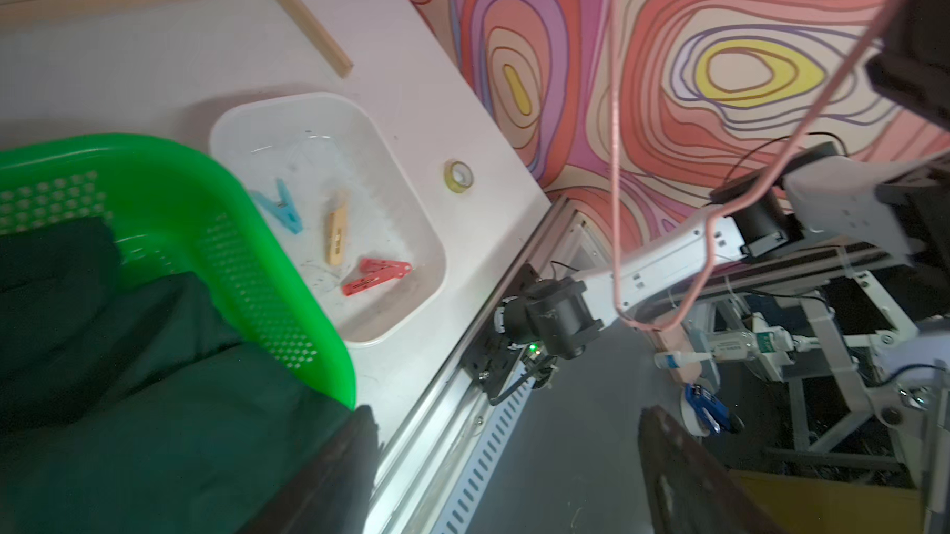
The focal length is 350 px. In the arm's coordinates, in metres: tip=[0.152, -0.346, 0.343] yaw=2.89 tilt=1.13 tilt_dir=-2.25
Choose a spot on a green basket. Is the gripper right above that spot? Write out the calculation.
Green basket: at (182, 216)
Spot straight below the gripper: (282, 427)
Offset right in the picture ≈ -0.104 m
Offset up in the picture ≈ 0.145 m
Picture right, in the arm's axes = (cos(yaw), sin(yaw)) = (cos(2.89), sin(2.89)) = (-0.969, 0.249)
Picture up, in the arm's axes = (-sin(yaw), cos(yaw)) = (-0.249, -0.969)
Move = offset right × picture right + offset up × picture up = -0.104 × (-0.969, 0.249) + 0.145 × (-0.249, -0.969) = (0.065, -0.166) m
Goal = tip + move = (0.152, -0.346) + (0.065, -0.166) = (0.217, -0.512) m
Distance to move = √(0.065² + (-0.166)²) = 0.178 m
Lined up (within 0.02 m)? 0.178 ≥ 0.02, so no
